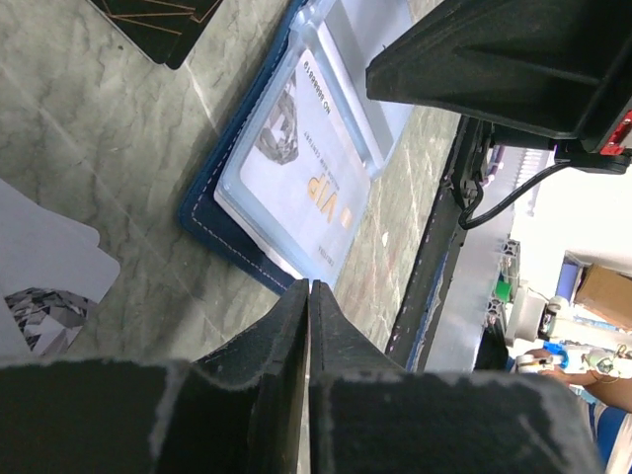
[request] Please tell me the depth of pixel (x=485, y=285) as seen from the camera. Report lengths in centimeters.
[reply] 70.2
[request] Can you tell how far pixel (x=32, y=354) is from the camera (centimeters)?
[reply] 9.7
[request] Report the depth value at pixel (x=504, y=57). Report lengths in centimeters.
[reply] 14.5
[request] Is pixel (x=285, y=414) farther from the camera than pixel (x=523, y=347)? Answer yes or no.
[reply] No.
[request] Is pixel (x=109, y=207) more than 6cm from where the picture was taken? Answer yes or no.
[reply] Yes.
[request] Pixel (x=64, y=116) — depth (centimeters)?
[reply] 9.5
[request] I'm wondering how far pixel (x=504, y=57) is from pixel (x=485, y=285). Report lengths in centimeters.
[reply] 61.5
